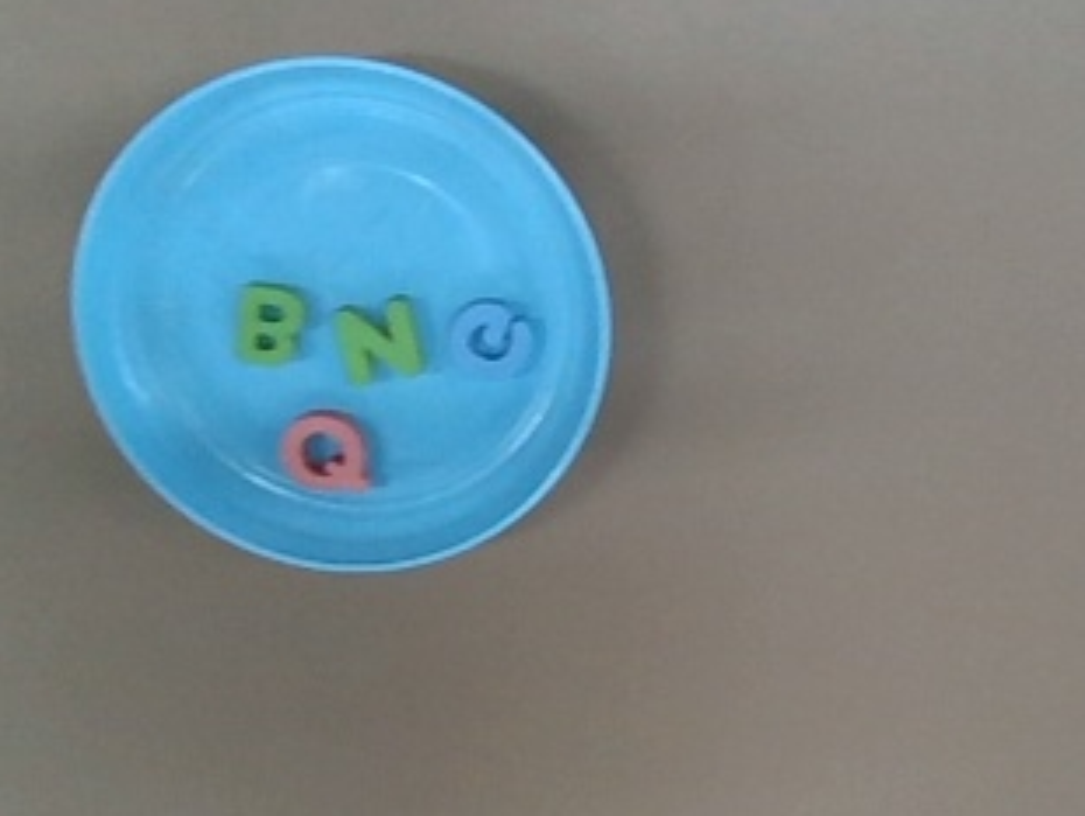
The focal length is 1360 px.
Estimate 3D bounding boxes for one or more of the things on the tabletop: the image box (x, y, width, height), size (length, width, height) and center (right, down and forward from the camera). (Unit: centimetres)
- blue plate: [70, 56, 542, 515]; [19.4, 19.2, 2.2]; [-7.3, -3.4, 53.4] cm

